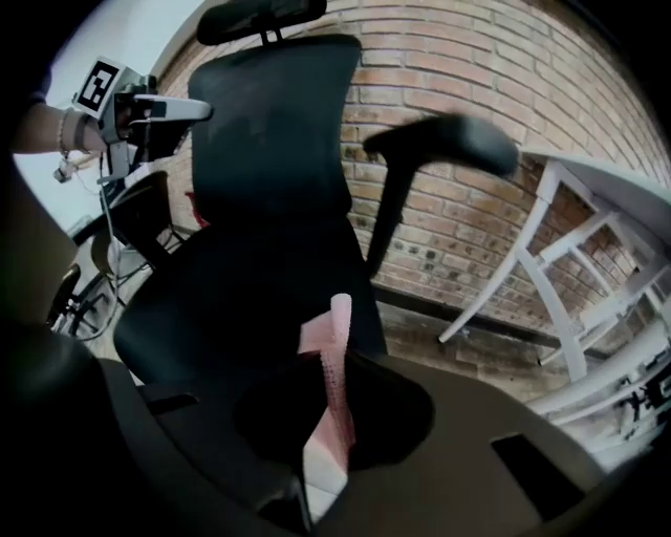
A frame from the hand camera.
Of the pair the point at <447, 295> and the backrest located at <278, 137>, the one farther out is the point at <447, 295>.
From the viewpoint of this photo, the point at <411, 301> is 29.6 inches away.
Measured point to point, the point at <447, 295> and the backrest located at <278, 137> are 35.7 inches apart.
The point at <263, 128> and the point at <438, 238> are 27.0 inches apart.
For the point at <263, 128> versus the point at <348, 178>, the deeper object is the point at <348, 178>.
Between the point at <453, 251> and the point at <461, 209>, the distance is 6.7 inches.
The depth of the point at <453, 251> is 21.3 inches.
